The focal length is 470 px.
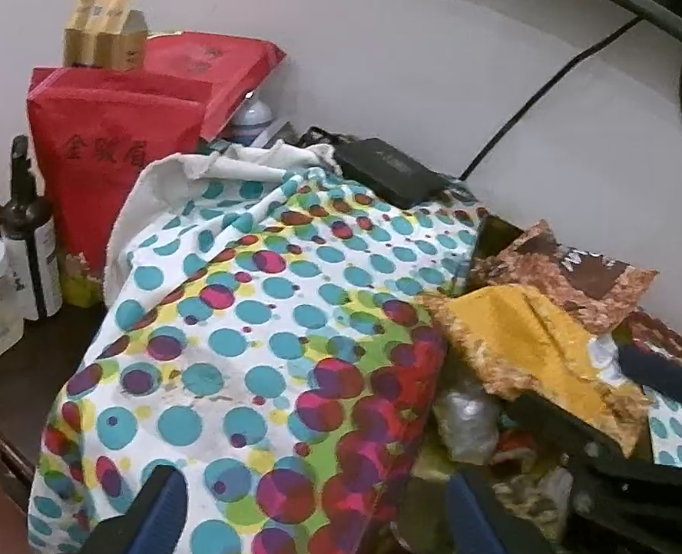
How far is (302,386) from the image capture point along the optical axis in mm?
275

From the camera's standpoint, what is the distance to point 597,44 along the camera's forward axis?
1.300 feet

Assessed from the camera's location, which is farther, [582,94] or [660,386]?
[582,94]

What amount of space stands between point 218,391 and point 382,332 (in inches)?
5.11

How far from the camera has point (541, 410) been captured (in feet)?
0.573

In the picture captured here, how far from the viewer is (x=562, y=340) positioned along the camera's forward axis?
246 millimetres

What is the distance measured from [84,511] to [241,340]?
166mm

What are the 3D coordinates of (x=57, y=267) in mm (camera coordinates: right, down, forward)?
(-292, -18, 426)

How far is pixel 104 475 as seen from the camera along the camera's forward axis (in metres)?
0.210

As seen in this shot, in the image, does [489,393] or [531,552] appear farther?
[489,393]

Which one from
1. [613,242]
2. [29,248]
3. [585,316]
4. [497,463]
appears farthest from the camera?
[613,242]

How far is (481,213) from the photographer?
1.786 ft

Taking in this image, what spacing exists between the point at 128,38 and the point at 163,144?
14.5 cm

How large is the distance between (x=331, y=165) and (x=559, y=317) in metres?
0.316

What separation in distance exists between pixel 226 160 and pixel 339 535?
0.334 meters

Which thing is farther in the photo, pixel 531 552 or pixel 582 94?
pixel 582 94

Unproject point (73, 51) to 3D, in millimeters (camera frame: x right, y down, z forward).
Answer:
(-283, -259, 414)

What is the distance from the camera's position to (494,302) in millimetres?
250

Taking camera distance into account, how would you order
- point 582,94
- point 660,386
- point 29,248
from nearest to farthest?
point 660,386 < point 29,248 < point 582,94

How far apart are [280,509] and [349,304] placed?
0.565 ft

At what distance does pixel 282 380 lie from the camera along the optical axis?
0.902 ft

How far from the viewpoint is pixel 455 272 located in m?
0.432

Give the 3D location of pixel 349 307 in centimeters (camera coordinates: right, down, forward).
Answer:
(0.6, 2.3, 34.7)
